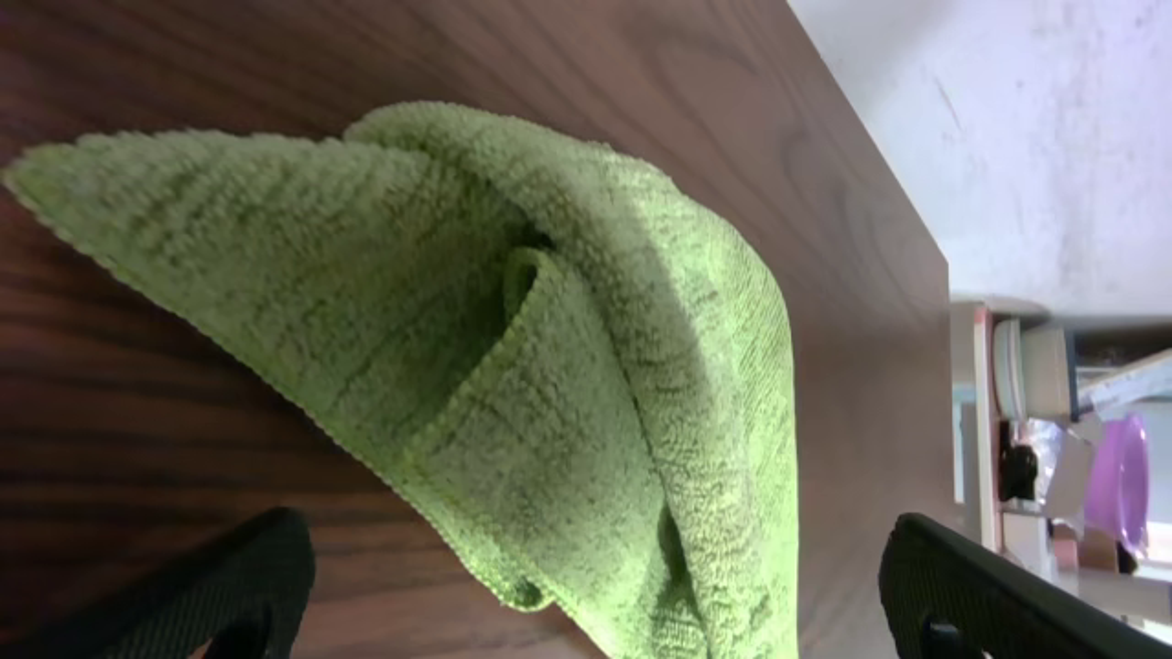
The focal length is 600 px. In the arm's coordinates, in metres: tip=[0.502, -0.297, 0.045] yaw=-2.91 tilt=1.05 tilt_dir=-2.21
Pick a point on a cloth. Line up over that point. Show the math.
Cloth: pixel (462, 275)
Going straight down, the gripper lands at: (465, 520)
Error right in the image ~ -0.001 m
Error up in the image ~ 0.048 m
Image right, in the arm's axes = (cos(yaw), sin(yaw)) = (cos(-2.91), sin(-2.91)) = (-0.973, -0.230)
Image up, in the arm's axes = (-sin(yaw), cos(yaw)) = (0.230, -0.973)
Move = error right * image right + error up * image up = -0.001 * (-0.973, -0.230) + 0.048 * (0.230, -0.973) = (0.012, -0.046) m
Target = tip + move = (0.502, -0.297) + (0.012, -0.046) = (0.514, -0.343) m
Distance to move = sqrt(0.012**2 + (-0.046)**2) = 0.048 m
Lined up to begin with (within 0.02 m)? 0.048 >= 0.02, so no
